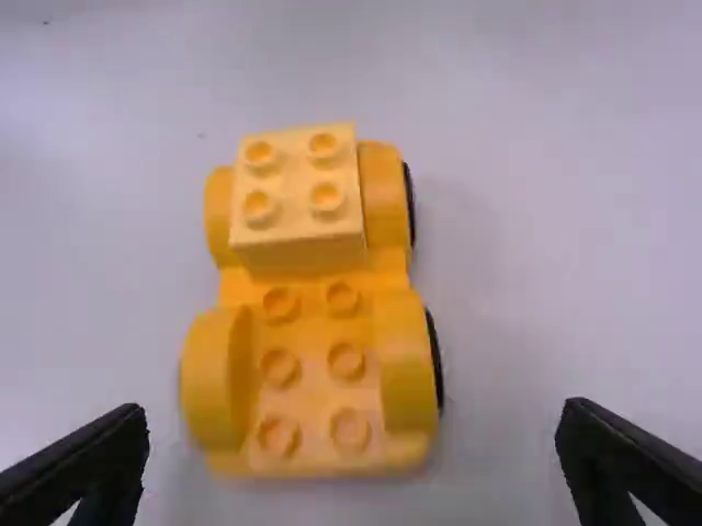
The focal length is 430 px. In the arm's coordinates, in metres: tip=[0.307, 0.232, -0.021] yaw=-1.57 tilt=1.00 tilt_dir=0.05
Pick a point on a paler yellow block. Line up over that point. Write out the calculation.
Paler yellow block: pixel (297, 202)
Where the gripper would land: (355, 425)
Offset right in the image ≈ -0.012 m
Offset up in the image ≈ 0.048 m
Image right, in the arm's axes = (cos(yaw), sin(yaw)) = (cos(-1.57), sin(-1.57)) = (0.001, -1.000)
Image up, in the arm's axes = (-sin(yaw), cos(yaw)) = (1.000, 0.001)
Move = offset right · image right + offset up · image up = -0.012 · (0.001, -1.000) + 0.048 · (1.000, 0.001) = (0.048, 0.012) m
Goal = tip + move = (0.307, 0.232) + (0.048, 0.012) = (0.355, 0.244) m
Length of the move = √(0.048² + 0.012²) = 0.049 m
Already lined up (within 0.02 m)? 0.049 ≥ 0.02, so no
